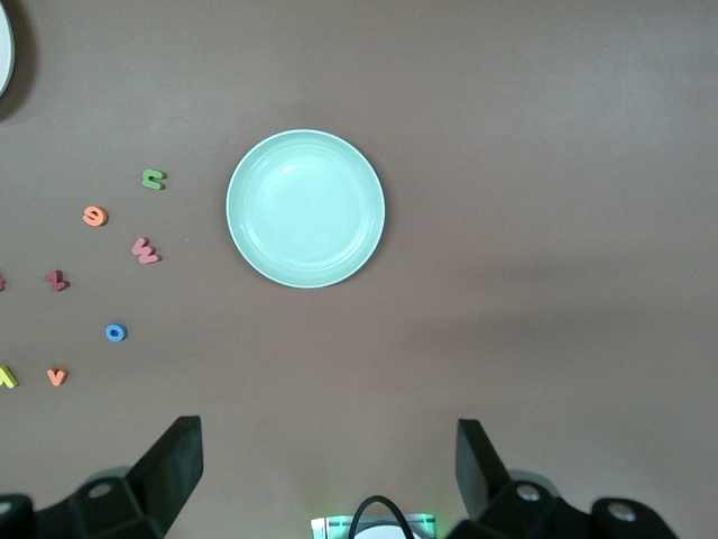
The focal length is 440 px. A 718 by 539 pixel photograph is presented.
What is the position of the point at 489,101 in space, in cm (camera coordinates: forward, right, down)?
(54.2, 16.0, -21.3)

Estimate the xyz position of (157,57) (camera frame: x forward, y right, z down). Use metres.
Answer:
(0.525, -0.249, -0.261)

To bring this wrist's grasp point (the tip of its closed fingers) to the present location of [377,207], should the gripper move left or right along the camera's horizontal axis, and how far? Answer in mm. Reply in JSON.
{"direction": "right", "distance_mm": 31}

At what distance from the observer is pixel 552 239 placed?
0.584m

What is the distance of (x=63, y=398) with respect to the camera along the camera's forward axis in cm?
63.2

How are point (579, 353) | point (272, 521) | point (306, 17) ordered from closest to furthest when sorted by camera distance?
point (306, 17) < point (579, 353) < point (272, 521)

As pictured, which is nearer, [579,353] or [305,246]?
[305,246]

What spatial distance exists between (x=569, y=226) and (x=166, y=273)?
54.8 centimetres

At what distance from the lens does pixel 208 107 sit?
54.0 centimetres

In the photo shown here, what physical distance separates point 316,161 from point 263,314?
0.731 ft

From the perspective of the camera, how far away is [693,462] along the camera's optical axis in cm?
66.7

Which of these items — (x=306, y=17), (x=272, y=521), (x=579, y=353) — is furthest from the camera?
(x=272, y=521)

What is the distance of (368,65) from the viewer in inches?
20.89

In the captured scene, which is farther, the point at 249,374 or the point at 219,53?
the point at 249,374

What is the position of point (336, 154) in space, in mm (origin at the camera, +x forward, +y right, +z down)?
(543, -32, -146)

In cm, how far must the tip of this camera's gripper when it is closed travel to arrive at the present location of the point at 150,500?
6.7

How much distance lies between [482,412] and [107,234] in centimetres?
58.5

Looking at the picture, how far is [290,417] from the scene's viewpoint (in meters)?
0.642

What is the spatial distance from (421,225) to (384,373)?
21.9 cm

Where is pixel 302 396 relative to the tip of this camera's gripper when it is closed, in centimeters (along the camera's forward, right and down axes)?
(47.1, -7.6, 12.4)

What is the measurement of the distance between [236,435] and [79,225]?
1.207 feet

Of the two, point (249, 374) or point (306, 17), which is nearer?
point (306, 17)

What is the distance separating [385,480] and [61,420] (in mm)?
496

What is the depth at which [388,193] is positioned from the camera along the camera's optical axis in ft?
1.861

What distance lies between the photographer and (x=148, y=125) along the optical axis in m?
0.544

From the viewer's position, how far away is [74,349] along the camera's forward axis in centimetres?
61.4

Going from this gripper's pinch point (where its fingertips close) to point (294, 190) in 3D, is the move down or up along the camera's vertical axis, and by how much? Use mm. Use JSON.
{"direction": "up", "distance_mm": 164}
